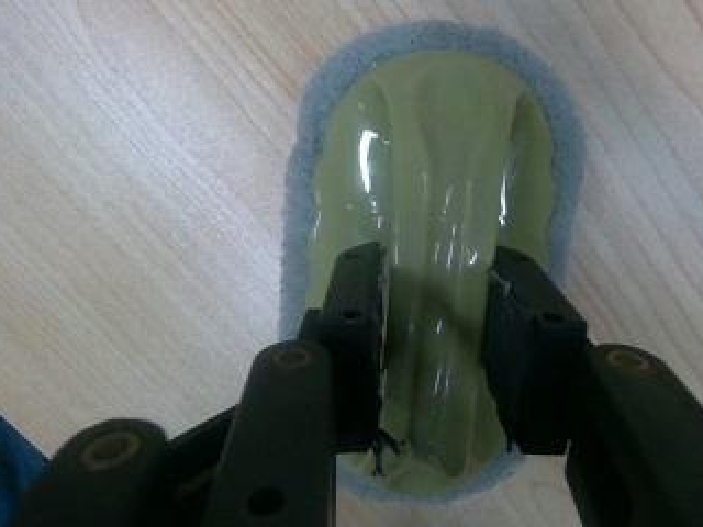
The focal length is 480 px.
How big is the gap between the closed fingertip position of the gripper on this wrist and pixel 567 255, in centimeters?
6.5

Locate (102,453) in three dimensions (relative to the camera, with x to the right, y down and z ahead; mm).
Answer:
(-29, 22, 58)

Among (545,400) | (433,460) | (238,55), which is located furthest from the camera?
(238,55)

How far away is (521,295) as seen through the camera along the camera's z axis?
0.081 metres

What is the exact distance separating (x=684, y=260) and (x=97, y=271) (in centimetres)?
19.0

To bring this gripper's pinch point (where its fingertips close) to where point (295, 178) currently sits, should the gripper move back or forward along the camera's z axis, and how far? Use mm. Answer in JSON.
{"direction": "forward", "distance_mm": 39}

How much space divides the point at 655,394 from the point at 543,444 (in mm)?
24

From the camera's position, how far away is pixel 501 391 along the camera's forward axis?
84mm

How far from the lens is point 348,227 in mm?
114

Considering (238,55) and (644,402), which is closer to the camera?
(644,402)

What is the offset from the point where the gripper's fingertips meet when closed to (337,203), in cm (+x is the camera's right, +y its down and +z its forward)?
(-2.0, -2.1, 0.2)

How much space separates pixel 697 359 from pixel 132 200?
0.192 metres

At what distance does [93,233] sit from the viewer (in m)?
0.159

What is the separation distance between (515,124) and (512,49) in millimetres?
45

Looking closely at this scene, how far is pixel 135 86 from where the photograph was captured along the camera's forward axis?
148 mm

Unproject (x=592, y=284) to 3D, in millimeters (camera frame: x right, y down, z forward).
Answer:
(78, 7, 150)

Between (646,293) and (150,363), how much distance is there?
0.167m

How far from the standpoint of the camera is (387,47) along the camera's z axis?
0.460ft

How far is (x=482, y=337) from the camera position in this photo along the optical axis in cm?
9.4

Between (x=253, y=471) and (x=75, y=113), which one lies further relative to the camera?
(x=75, y=113)

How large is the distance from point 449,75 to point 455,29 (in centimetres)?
5.4

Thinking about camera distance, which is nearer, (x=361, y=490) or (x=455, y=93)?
(x=455, y=93)

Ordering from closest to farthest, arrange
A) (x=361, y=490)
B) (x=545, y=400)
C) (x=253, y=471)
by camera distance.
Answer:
1. (x=253, y=471)
2. (x=545, y=400)
3. (x=361, y=490)

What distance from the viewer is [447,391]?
9.5cm

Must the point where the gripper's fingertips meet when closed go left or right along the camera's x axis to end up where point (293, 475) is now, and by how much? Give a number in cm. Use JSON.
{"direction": "left", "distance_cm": 2.3}

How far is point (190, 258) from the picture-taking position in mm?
158

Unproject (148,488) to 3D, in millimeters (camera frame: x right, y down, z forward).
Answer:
(-22, 25, 54)
